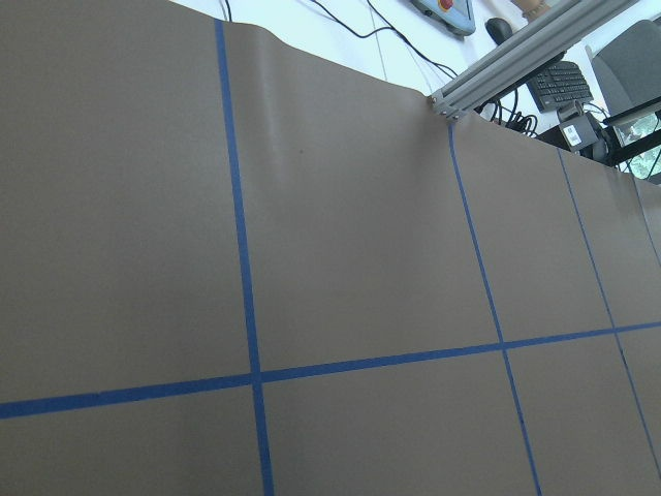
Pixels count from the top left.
[request] What's the z-distance of pixel (x=226, y=313) from the camera in centimeters?
[reply] 44 centimetres
[request] How far into the scene is pixel (x=118, y=53), counting from the camera in centimeters?
[reply] 46 centimetres
[request] Quick one: depth of pixel (x=640, y=392) in centimeters?
[reply] 91 centimetres
